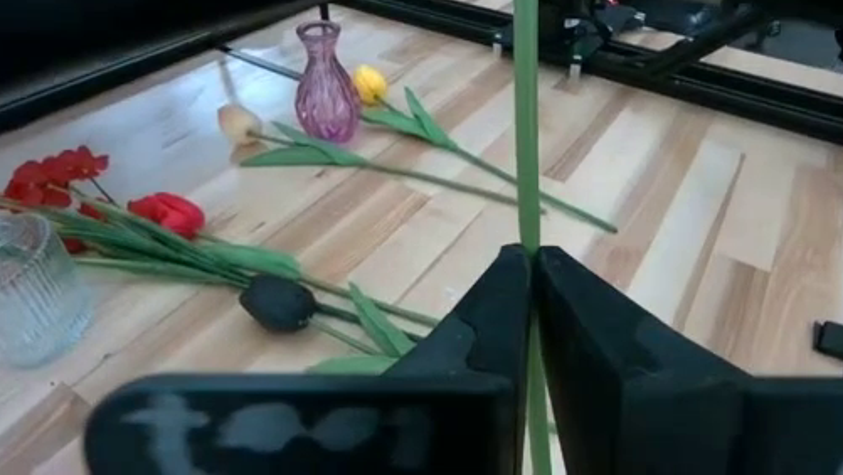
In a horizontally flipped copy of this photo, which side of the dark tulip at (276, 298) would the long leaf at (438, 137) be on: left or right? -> left
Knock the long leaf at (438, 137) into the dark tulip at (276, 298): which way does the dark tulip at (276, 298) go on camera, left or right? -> left
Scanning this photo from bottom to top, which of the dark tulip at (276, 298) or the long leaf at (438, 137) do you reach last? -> the long leaf
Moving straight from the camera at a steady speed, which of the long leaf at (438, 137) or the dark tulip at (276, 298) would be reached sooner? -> the dark tulip
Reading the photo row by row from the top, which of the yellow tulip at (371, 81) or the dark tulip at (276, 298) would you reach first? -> the yellow tulip
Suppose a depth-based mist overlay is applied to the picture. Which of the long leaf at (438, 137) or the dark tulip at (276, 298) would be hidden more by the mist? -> the long leaf
